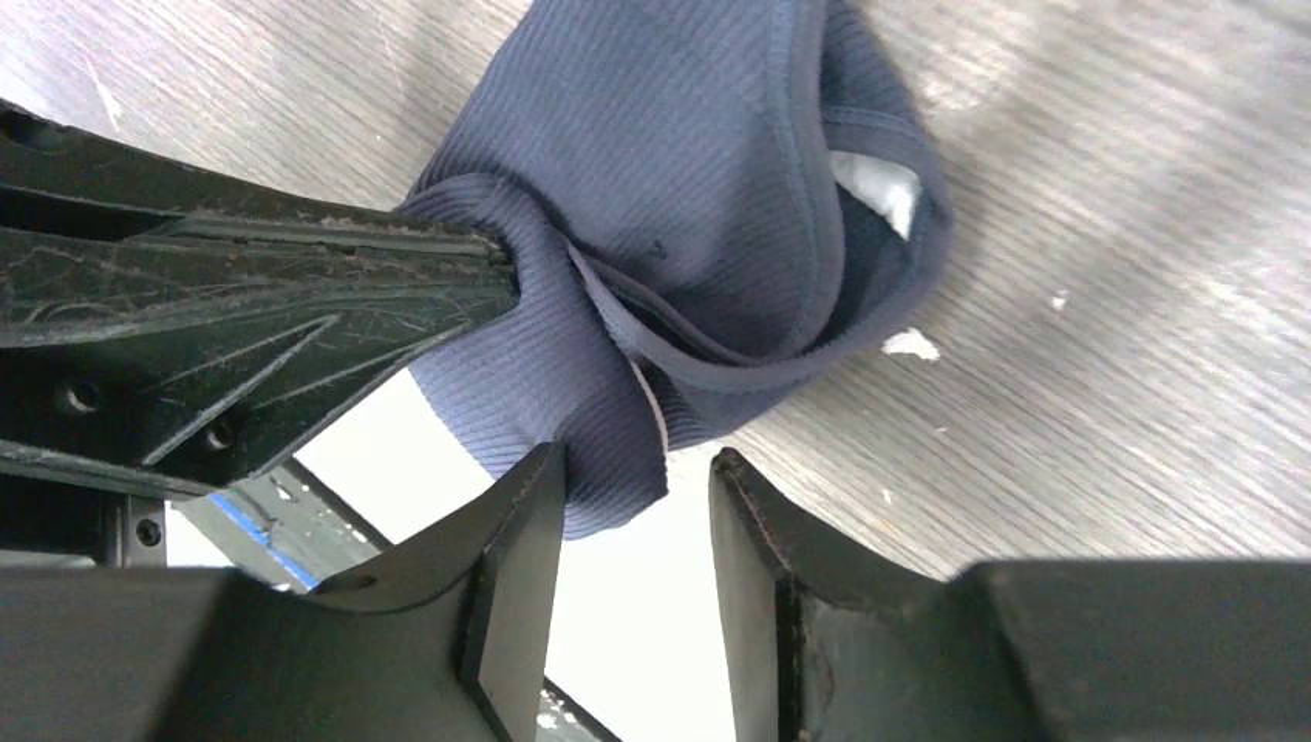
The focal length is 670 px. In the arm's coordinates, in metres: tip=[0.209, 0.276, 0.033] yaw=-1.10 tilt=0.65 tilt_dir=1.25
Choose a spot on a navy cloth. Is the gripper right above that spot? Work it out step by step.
Navy cloth: pixel (657, 116)
Where the gripper would land: (633, 460)
Gap right in the picture ≈ 0.001 m
Gap up in the picture ≈ 0.071 m
Picture right, in the arm's axes = (cos(yaw), sin(yaw)) = (cos(-1.10), sin(-1.10)) = (0.454, -0.891)
Picture up, in the arm's axes = (-sin(yaw), cos(yaw)) = (0.891, 0.454)
Move = gap right × picture right + gap up × picture up = 0.001 × (0.454, -0.891) + 0.071 × (0.891, 0.454) = (0.064, 0.031) m
New position = tip + move = (0.209, 0.276) + (0.064, 0.031) = (0.273, 0.307) m
Length of the move = √(0.064² + 0.031²) = 0.071 m
Lined up (within 0.02 m)? 0.071 ≥ 0.02, so no
